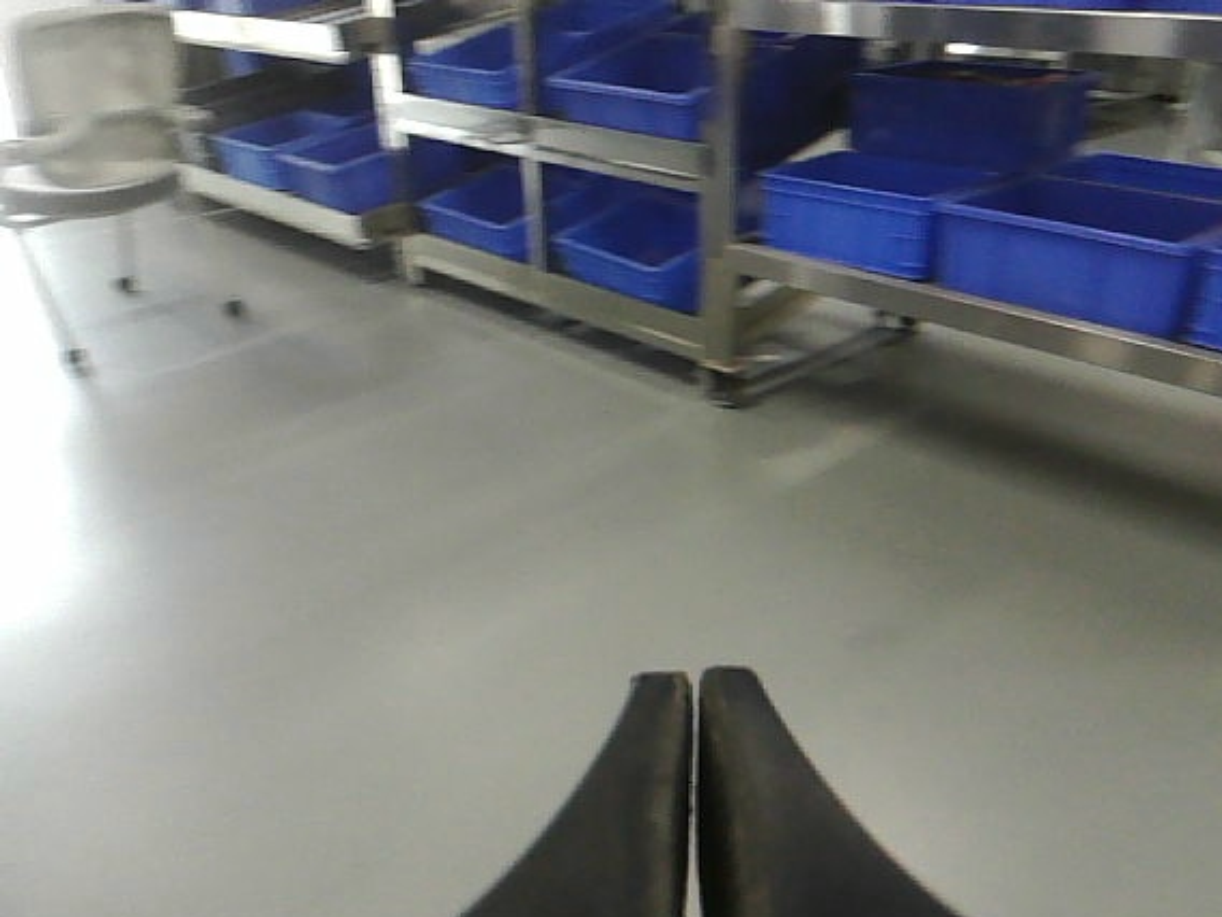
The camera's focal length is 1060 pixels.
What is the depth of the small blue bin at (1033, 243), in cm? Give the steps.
Actual size ≈ 46.7 cm
Edges: (939, 228), (1196, 270)
Apparent size = √((1196 - 939)² + (270 - 228)²) = 260 px
Depth = focal length · actual size / apparent size = 1060 · 46.7 / 260 = 190.4 cm
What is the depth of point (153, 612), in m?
1.778
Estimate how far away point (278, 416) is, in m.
2.447
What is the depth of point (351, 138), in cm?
356.3
